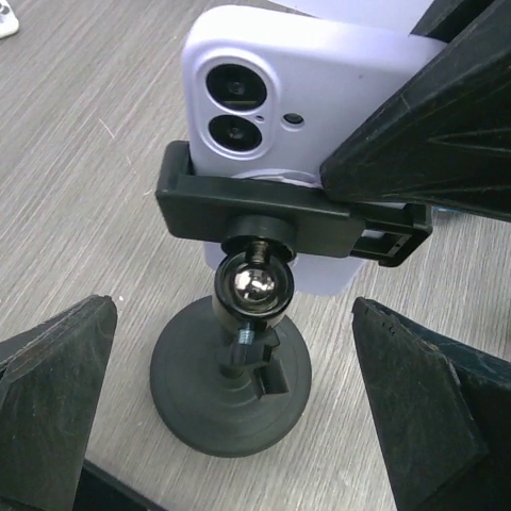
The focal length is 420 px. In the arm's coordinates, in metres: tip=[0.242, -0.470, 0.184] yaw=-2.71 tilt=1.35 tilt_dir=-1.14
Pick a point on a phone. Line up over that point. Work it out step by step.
Phone: at (282, 84)
Spot straight below the gripper: (233, 309)
Error right in the picture ≈ 0.011 m
Error up in the picture ≈ 0.034 m
Picture right, in the arm's axes = (cos(yaw), sin(yaw)) = (cos(-2.71), sin(-2.71)) = (-0.908, -0.418)
Picture up, in the arm's axes = (-sin(yaw), cos(yaw)) = (0.418, -0.908)
Move = error right × picture right + error up × picture up = 0.011 × (-0.908, -0.418) + 0.034 × (0.418, -0.908) = (0.004, -0.035) m
Goal = tip + move = (0.242, -0.470) + (0.004, -0.035) = (0.246, -0.505) m
Length of the move = √(0.004² + (-0.035)²) = 0.035 m
Lined up to begin with (within 0.02 m)? 0.035 ≥ 0.02, so no
